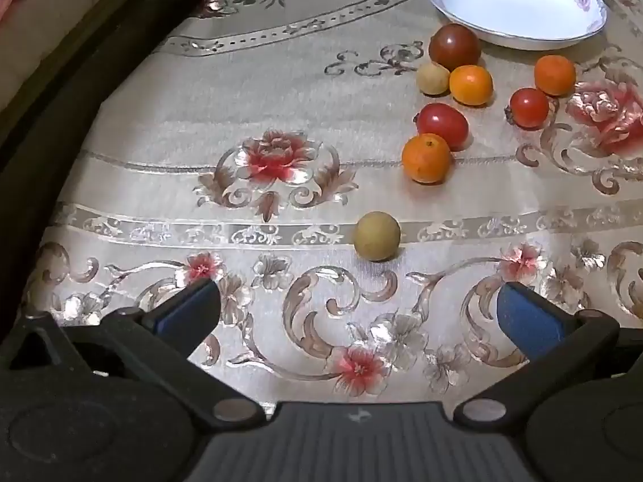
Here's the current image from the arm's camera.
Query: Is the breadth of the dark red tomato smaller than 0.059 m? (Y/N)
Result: Y
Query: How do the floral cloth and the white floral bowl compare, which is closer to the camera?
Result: The floral cloth
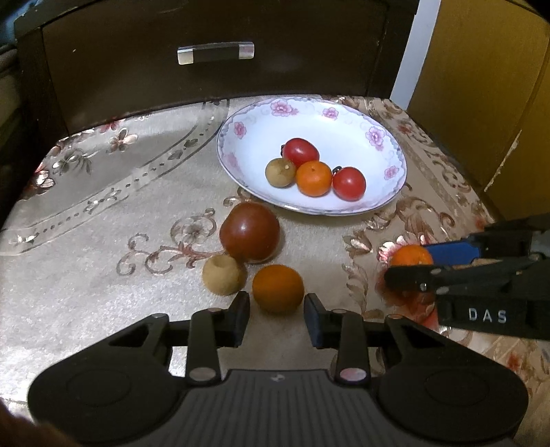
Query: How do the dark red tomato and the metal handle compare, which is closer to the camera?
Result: The dark red tomato
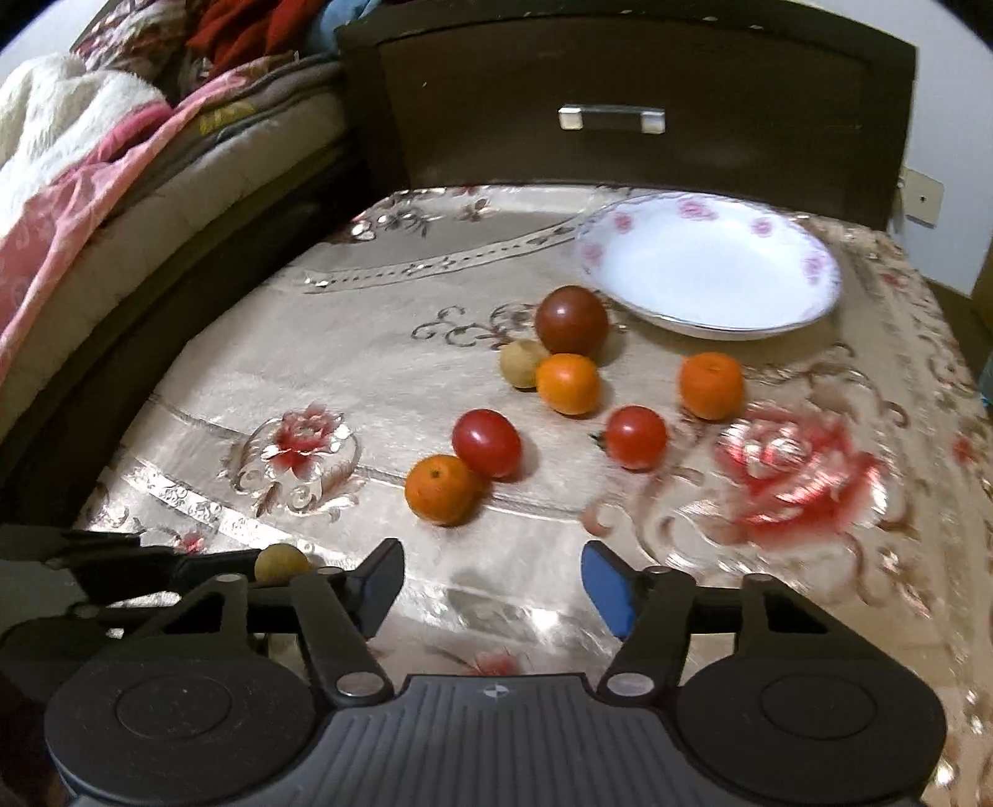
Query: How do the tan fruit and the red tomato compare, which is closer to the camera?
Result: The red tomato
